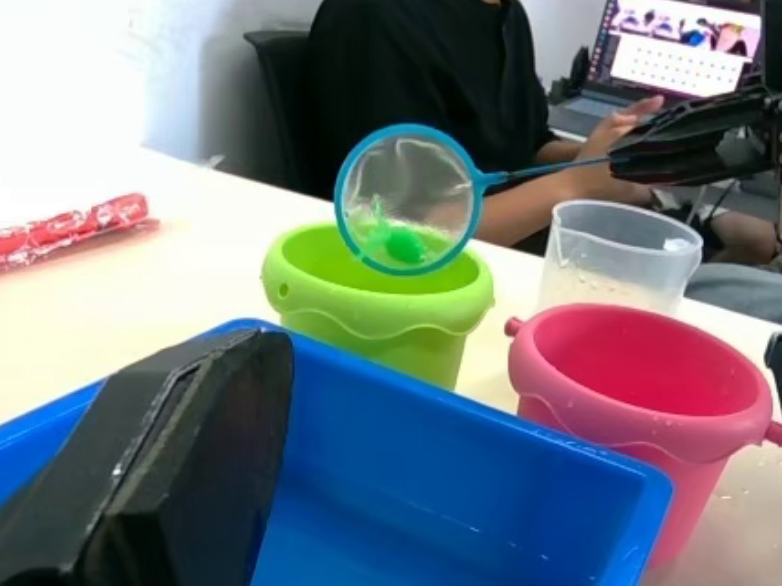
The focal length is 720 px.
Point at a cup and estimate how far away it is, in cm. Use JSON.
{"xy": [633, 382], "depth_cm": 34.4}
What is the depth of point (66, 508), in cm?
5.7
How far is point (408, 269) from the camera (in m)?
0.353
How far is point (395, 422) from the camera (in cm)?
28.1
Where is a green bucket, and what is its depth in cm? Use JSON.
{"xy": [410, 324], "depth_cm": 31.3}
